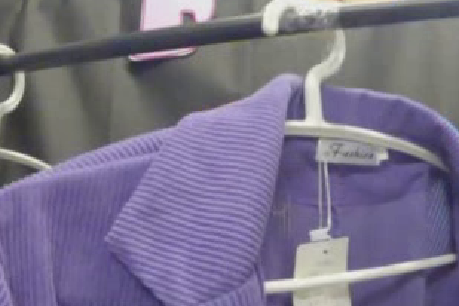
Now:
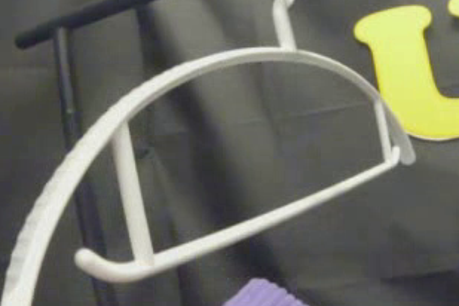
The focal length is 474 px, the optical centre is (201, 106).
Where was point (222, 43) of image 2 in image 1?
[73, 114]
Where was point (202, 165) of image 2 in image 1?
hidden
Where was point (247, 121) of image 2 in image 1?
hidden
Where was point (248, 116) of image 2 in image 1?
hidden
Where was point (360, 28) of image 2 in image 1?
hidden
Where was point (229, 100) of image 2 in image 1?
hidden
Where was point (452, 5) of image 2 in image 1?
hidden
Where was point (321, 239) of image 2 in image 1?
out of view
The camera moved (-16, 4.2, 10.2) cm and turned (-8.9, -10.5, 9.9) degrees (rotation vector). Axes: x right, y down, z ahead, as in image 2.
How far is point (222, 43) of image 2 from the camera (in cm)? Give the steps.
Match in image 1: (73, 114)
Lens distortion: too large to triangulate
Depth by eye ≈ 108.7 cm
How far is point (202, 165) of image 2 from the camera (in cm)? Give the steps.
Match in image 1: hidden, so can't triangulate
Depth by eye ≈ 104.3 cm
